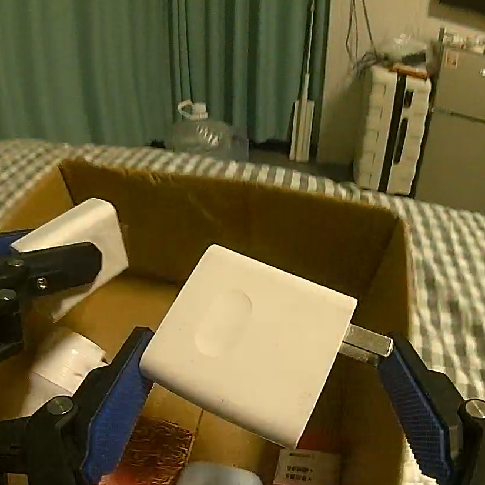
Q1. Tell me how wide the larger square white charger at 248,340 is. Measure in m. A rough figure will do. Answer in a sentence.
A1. The physical width of the larger square white charger at 248,340 comes out to 0.05 metres.

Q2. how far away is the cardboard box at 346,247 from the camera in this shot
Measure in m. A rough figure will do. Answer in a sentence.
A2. The camera is separated from the cardboard box at 346,247 by 0.20 metres.

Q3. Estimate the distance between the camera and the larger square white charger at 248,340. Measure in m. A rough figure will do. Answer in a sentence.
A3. Looking through the camera, the larger square white charger at 248,340 is about 0.09 metres away.

